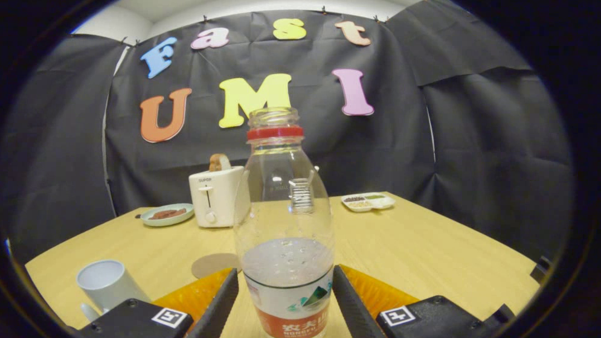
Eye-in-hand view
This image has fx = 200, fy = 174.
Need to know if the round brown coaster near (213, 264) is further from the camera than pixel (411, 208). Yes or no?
no
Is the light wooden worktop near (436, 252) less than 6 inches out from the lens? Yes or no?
no
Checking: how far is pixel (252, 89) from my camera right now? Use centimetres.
84.3 centimetres
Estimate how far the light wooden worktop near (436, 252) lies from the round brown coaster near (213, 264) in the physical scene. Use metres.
0.396 metres
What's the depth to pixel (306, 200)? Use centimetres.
10.7 centimetres
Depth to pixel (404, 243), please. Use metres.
0.320 metres
